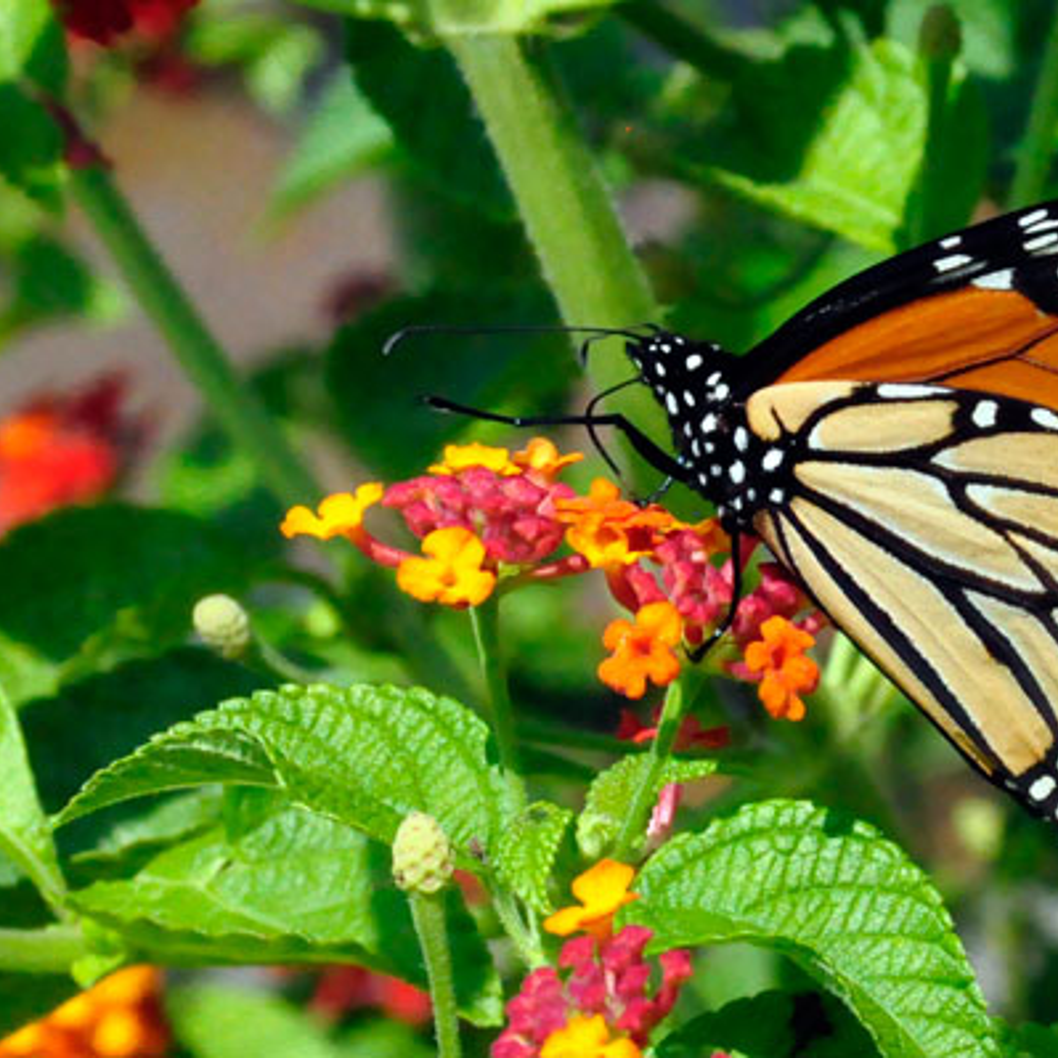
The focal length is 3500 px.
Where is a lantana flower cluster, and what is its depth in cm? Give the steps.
Position in the image: (574, 539)
Edge pixels: (298, 507), (812, 645)
Apparent size = sqrt((812 - 298)^2 + (645 - 507)^2) = 532 px
True size ≈ 3.9 cm
Depth = focal length * true size / apparent size = 3500 * 3.9 / 532 = 25.7 cm
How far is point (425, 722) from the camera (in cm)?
24.6
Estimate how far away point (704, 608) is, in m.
0.256
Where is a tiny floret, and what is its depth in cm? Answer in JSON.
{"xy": [332, 515], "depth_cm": 26.5}
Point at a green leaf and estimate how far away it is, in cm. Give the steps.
Position in the image: (335, 764)
Edge pixels: (96, 775), (515, 780)
Apparent size = sqrt((515 - 96)^2 + (780 - 775)^2) = 419 px
True size ≈ 2.9 cm
Depth = focal length * true size / apparent size = 3500 * 2.9 / 419 = 24.2 cm
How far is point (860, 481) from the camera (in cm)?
30.0
